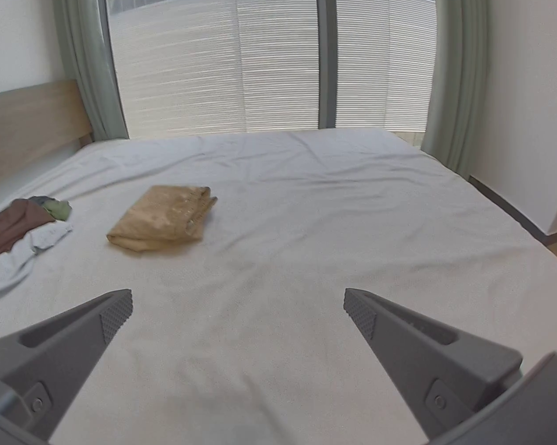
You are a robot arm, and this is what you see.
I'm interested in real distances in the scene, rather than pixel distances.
Let me check the distance from the point at (165, 39) to the point at (432, 94). -> Around 166.6 cm.
closest to cam between the point at (151, 298) and the point at (335, 210)? -> It looks like the point at (151, 298) is nearer.
What's the camera depth reading for the point at (218, 96)? -> It's roughly 122.2 cm from the lens.
The point at (251, 259) or the point at (212, 22), which one's closer? -> I'd say the point at (251, 259).
Are the camera and the point at (432, 94) separated by more than 190 cm? -> No
Guess how far the point at (165, 39) is from the lens. -> Roughly 98.1 cm.
